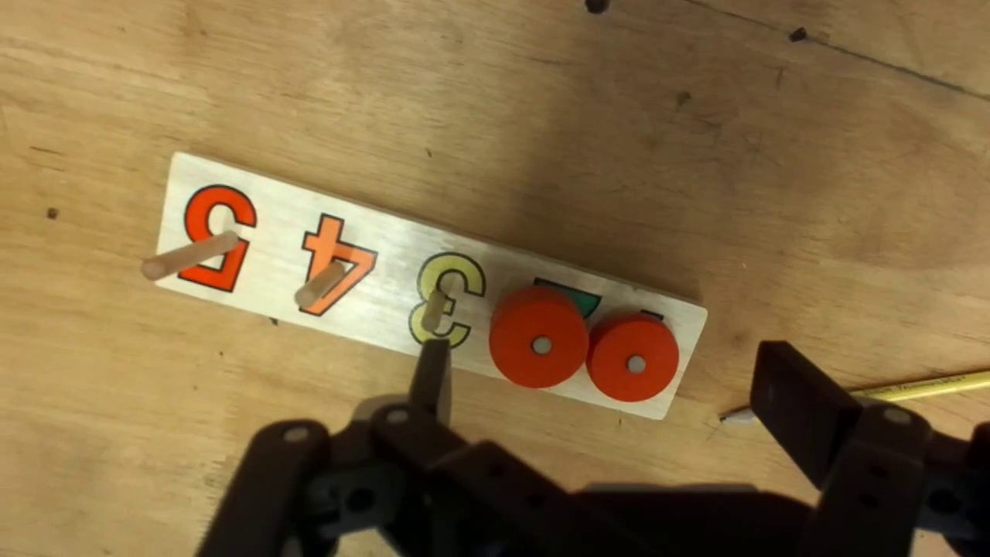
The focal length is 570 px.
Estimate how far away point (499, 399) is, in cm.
24.8
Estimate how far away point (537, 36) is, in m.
0.21
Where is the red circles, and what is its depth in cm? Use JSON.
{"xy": [521, 345], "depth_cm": 20.5}
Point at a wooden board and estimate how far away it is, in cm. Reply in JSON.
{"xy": [391, 271], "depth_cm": 22.2}
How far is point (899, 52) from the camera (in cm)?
21.3
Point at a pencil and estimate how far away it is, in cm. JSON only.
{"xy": [927, 385], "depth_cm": 24.4}
